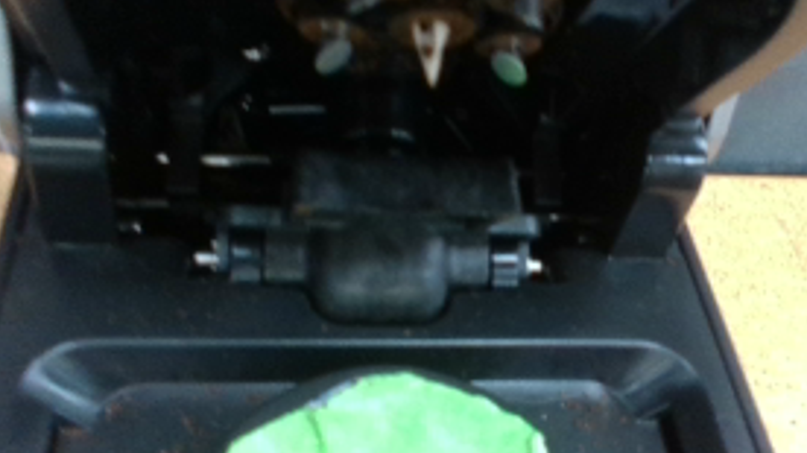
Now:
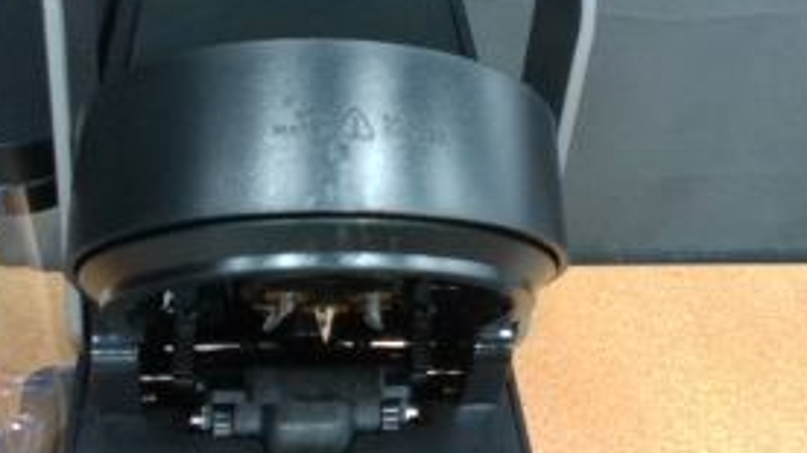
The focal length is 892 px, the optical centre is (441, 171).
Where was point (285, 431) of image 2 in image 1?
[344, 276]
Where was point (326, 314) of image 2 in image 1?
[432, 34]
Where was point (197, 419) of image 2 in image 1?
[205, 257]
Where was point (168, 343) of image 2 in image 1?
[159, 150]
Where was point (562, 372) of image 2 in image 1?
hidden
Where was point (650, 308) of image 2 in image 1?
[736, 223]
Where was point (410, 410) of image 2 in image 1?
[532, 262]
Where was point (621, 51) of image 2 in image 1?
out of view
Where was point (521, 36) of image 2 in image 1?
out of view
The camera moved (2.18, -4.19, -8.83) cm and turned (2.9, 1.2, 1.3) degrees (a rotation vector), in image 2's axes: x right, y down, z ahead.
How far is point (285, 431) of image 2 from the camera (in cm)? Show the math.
Same point in image 1: (344, 276)
Lens distortion: small
With the camera's turn undone = (344, 276) rotated by (-2.9, -1.2, -1.3) degrees = (327, 325)
Disparity in y = 325 - 431 = -106 px
Pixels from centre = 325 - 171 = 154 px
Depth = (focal length × move down - pixels from centre × move ahead) / disparity = (892 × (-4.19) - 154 × (-8.83)) / (-106) = (-3737.48 - (-1359.82)) / (-106) = -2377.66 / (-106) = 22.4 cm
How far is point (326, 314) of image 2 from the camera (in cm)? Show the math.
Same point in image 1: (432, 34)
Lens distortion: small
With the camera's turn undone = (432, 34) rotated by (-2.9, -1.2, -1.3) degrees = (411, 80)
Disparity in y = 80 - 314 = -234 px
Pixels from centre = 80 - 171 = -91 px
Depth = (focal length × move down - pixels from centre × move ahead) / disparity = (892 × (-4.19) - (-91) × (-8.83)) / (-234) = (-3737.48 - 803.53) / (-234) = -4541.01 / (-234) = 19.4 cm
